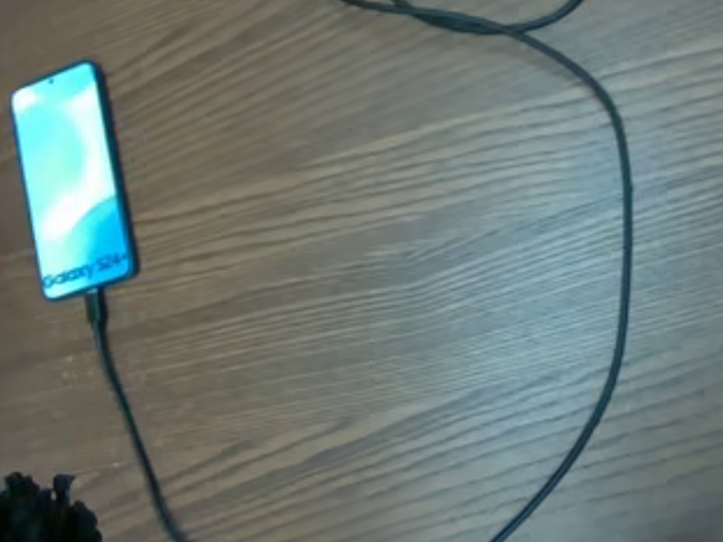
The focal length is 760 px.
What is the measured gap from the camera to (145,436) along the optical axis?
52.0 cm

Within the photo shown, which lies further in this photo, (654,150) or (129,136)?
(129,136)

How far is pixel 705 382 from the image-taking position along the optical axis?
0.399 m

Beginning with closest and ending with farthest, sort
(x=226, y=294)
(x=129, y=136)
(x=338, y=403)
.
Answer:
(x=338, y=403)
(x=226, y=294)
(x=129, y=136)

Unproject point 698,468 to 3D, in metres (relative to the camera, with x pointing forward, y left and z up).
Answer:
(0.398, -0.184, -0.108)

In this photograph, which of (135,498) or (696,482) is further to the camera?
(135,498)

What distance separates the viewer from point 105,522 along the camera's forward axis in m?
0.527

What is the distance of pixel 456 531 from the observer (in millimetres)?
443

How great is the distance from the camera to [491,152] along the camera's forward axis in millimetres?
448

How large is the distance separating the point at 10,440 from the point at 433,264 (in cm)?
32.9

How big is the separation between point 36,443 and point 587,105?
1.422ft

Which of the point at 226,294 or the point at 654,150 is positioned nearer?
the point at 654,150

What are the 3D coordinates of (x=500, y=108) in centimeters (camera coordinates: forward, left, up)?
(44.7, -8.5, 9.8)

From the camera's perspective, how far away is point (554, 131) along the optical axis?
43.5cm

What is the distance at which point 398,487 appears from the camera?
1.501 ft

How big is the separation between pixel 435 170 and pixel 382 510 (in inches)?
8.19

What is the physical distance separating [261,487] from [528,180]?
0.833 feet

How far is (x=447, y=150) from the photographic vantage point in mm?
458

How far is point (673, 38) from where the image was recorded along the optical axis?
414mm

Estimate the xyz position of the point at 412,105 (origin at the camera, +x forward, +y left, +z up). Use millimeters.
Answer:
(467, -33, 103)

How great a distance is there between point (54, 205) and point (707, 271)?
0.432 meters

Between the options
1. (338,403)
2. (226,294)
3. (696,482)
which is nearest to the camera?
(696,482)

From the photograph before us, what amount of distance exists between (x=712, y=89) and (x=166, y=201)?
35.4cm
